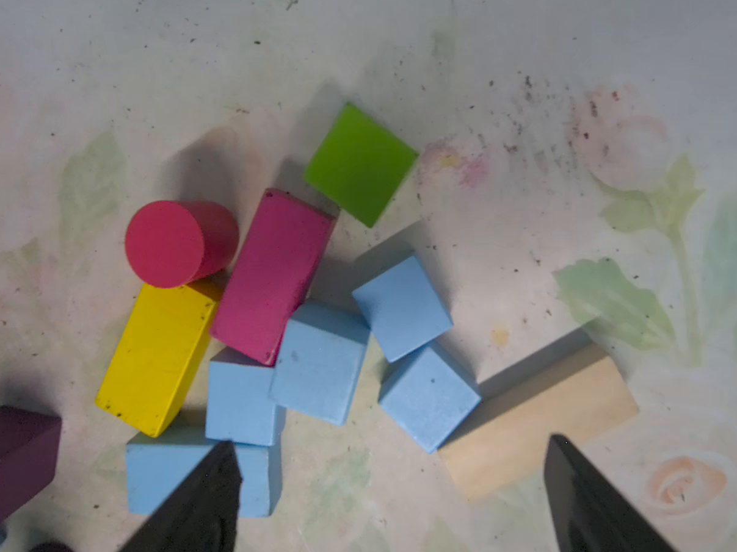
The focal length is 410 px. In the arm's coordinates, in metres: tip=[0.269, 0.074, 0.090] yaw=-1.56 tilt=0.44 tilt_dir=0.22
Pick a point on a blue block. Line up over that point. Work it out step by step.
Blue block: at (432, 397)
Spot straight below the gripper: (401, 354)
Gap right in the image ≈ 0.012 m
Gap up in the image ≈ -0.015 m
Image right, in the arm's axes = (cos(yaw), sin(yaw)) = (cos(-1.56), sin(-1.56)) = (0.011, -1.000)
Image up, in the arm's axes = (-sin(yaw), cos(yaw)) = (1.000, 0.011)
Move = gap right × image right + gap up × image up = 0.012 × (0.011, -1.000) + (-0.015) × (1.000, 0.011) = (-0.015, -0.012) m
Target = tip + move = (0.269, 0.074) + (-0.015, -0.012) = (0.254, 0.062) m
Distance to move = √((-0.015)² + (-0.012)²) = 0.019 m
Lined up already (within 0.02 m)? 0.019 < 0.02, so yes
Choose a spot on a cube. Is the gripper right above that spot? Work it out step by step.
Cube: at (399, 301)
Spot straight below the gripper: (401, 354)
Gap right in the image ≈ -0.001 m
Gap up in the image ≈ 0.020 m
Image right, in the arm's axes = (cos(yaw), sin(yaw)) = (cos(-1.56), sin(-1.56)) = (0.011, -1.000)
Image up, in the arm's axes = (-sin(yaw), cos(yaw)) = (1.000, 0.011)
Move = gap right × image right + gap up × image up = -0.001 × (0.011, -1.000) + 0.020 × (1.000, 0.011) = (0.020, 0.001) m
Target = tip + move = (0.269, 0.074) + (0.020, 0.001) = (0.289, 0.075) m
Distance to move = √(0.020² + 0.001²) = 0.02002 m
Lined up (within 0.02 m)? 0.02002 ≥ 0.02, so no
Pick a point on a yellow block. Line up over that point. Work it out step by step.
Yellow block: at (163, 344)
Spot straight below the gripper: (401, 354)
Gap right in the image ≈ -0.095 m
Gap up in the image ≈ 0.001 m
Image right, in the arm's axes = (cos(yaw), sin(yaw)) = (cos(-1.56), sin(-1.56)) = (0.011, -1.000)
Image up, in the arm's axes = (-sin(yaw), cos(yaw)) = (1.000, 0.011)
Move = gap right × image right + gap up × image up = -0.095 × (0.011, -1.000) + 0.001 × (1.000, 0.011) = (0.000, 0.095) m
Target = tip + move = (0.269, 0.074) + (0.000, 0.095) = (0.269, 0.169) m
Distance to move = √(0.000² + 0.095²) = 0.095 m
Lined up already (within 0.02 m)? 0.095 ≥ 0.02, so no
